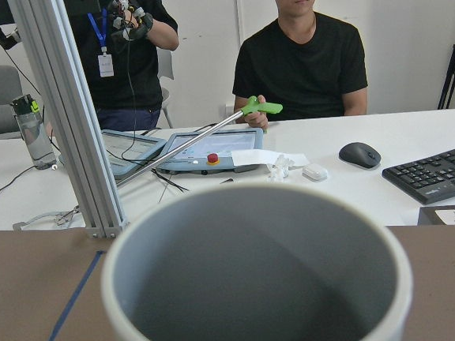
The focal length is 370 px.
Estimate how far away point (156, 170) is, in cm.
103.8
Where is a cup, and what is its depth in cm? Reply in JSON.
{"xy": [241, 261], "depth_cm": 15.4}
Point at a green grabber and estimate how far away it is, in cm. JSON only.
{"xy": [253, 106], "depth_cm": 115.0}
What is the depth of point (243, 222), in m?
0.15
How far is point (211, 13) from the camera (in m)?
2.27
